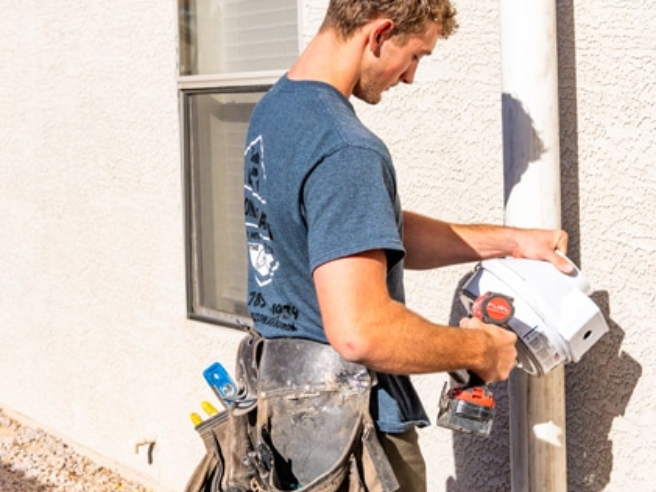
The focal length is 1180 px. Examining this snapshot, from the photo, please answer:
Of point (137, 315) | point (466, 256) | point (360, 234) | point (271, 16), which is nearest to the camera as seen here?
point (360, 234)

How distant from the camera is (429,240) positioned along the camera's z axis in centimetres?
292

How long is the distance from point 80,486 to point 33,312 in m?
1.15

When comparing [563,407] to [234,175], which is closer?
[563,407]

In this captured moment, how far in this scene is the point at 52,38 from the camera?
226 inches

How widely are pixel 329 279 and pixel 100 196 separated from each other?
10.8 feet

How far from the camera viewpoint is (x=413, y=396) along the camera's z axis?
278 cm

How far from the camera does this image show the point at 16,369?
6486 millimetres

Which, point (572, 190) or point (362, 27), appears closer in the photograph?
point (362, 27)

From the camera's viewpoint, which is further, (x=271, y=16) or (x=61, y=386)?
(x=61, y=386)

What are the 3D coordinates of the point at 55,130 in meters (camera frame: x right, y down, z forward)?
(-1.33, -0.57, 5.78)

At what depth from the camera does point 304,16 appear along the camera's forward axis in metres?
4.06

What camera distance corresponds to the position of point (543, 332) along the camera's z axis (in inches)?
101

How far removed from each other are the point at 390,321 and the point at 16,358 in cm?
458

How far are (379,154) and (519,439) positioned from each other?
99 cm

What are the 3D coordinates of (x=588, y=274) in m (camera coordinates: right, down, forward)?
(0.66, 0.07, 2.94)

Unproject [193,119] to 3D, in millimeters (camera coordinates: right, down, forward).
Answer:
(-541, -513, 4779)

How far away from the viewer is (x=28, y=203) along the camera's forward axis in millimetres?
6163

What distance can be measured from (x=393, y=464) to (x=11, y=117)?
13.8 feet

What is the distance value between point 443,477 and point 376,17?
159 cm

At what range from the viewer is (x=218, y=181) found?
4723mm

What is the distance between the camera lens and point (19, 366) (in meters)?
6.44

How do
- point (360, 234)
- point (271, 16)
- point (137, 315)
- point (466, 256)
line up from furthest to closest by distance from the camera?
1. point (137, 315)
2. point (271, 16)
3. point (466, 256)
4. point (360, 234)
